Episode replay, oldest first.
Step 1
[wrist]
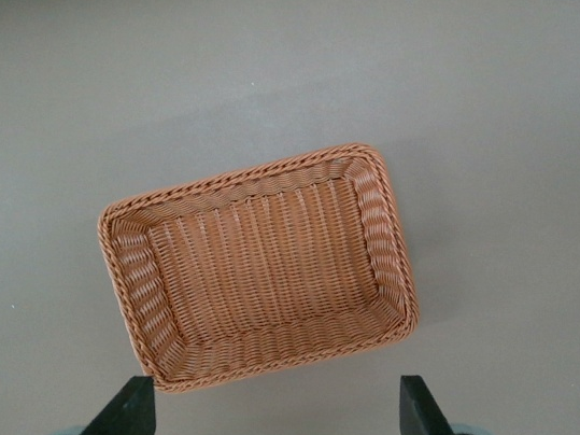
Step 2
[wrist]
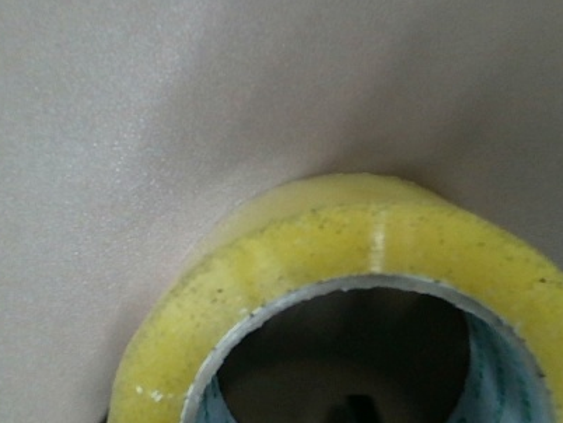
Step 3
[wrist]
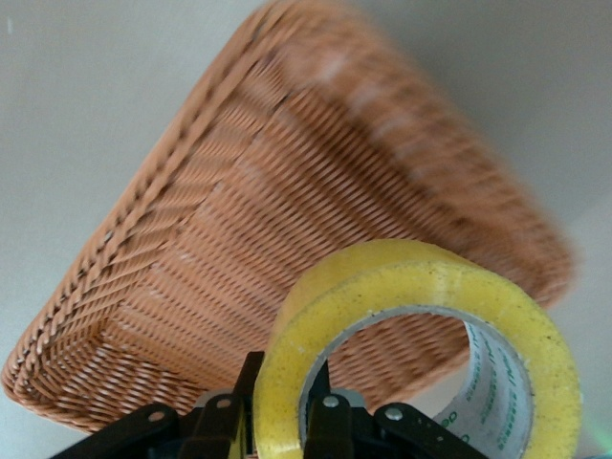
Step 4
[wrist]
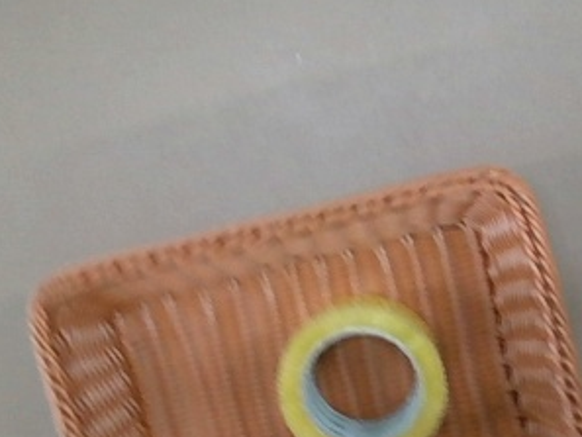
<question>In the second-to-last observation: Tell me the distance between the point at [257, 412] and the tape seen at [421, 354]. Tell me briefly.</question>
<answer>19.0 cm</answer>
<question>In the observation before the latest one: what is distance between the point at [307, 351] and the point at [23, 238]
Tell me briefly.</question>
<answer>26.6 cm or so.</answer>
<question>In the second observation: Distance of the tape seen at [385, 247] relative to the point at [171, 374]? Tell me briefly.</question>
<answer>~4.8 cm</answer>
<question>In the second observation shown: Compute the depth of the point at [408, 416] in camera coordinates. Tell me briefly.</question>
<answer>Depth: 16.1 cm.</answer>
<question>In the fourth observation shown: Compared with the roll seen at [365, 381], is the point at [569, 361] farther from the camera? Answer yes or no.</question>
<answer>No</answer>
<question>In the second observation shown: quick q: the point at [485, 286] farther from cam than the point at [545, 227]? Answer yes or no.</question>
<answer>No</answer>
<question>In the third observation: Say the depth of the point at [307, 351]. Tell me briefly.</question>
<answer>11.6 cm from the camera.</answer>
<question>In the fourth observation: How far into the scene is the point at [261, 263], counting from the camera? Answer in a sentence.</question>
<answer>Its depth is about 53.4 cm.</answer>
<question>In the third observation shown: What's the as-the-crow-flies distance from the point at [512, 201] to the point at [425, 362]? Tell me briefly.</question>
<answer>About 13.9 cm, straight-line.</answer>
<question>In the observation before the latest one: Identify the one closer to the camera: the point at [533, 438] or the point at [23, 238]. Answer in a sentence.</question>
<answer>The point at [533, 438] is nearer.</answer>
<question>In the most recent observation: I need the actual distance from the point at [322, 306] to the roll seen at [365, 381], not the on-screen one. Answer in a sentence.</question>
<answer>It's about 6.3 cm.</answer>
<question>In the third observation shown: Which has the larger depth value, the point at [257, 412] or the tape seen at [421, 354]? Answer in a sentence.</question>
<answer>The tape seen at [421, 354] is further away.</answer>
